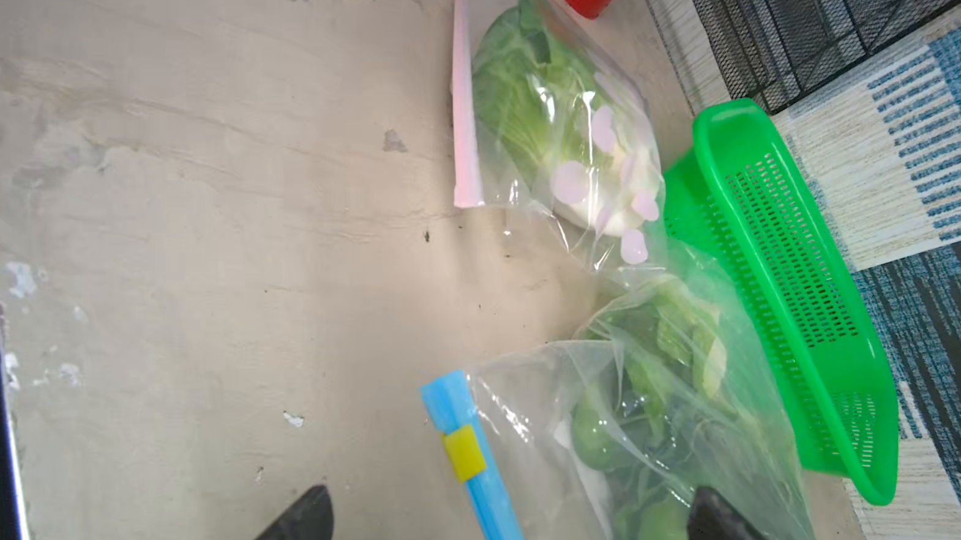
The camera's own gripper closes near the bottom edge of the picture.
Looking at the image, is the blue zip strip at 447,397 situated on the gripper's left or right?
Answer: Left.
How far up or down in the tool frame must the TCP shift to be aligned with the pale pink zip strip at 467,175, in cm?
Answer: 4.2 centimetres up.
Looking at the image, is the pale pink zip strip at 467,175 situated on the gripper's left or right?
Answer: Left.
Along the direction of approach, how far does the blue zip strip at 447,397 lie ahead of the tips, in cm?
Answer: Approximately 3.8 centimetres.
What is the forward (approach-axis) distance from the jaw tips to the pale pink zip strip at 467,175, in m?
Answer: Approximately 0.140 metres.
